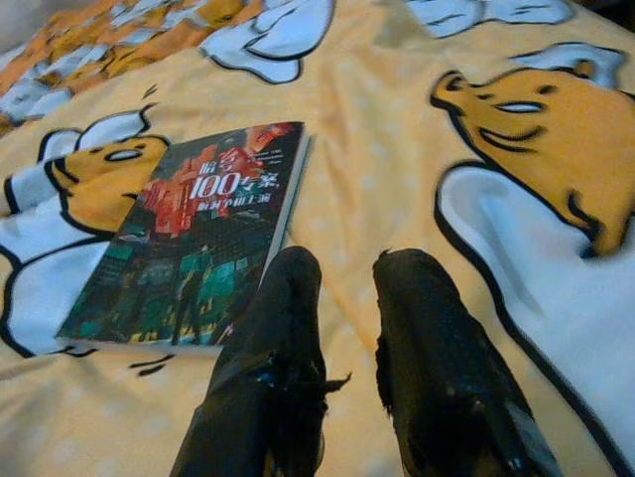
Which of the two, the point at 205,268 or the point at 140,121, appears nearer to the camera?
the point at 205,268

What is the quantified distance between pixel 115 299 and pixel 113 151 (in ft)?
0.54

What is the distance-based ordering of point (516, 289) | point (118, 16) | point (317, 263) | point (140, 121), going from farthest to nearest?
point (118, 16) > point (140, 121) > point (516, 289) > point (317, 263)

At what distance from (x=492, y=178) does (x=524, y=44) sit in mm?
213

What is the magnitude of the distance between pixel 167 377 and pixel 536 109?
0.915ft

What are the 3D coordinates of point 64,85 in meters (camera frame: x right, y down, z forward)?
(-0.408, -0.242, 0.644)

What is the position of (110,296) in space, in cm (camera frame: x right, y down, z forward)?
(-13.8, 4.0, 26.6)

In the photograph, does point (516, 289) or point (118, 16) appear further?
point (118, 16)

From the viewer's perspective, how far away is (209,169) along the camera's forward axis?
32.7cm

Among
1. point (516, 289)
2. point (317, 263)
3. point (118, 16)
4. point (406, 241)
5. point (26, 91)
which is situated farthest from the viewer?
point (118, 16)

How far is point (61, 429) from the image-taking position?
0.21 metres

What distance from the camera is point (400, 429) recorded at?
2.81 inches

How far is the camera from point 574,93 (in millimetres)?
263

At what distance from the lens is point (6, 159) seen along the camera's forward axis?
421mm

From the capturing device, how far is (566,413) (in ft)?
0.54

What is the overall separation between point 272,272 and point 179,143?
0.32m

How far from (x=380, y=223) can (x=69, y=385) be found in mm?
198

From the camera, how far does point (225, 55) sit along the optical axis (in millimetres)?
450

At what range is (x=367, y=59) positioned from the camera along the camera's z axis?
0.32 meters

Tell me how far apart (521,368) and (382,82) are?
218mm

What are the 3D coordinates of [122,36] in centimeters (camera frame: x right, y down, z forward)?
(-37.7, -38.6, 77.1)

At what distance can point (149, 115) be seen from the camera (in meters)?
0.40

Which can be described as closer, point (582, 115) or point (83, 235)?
point (582, 115)
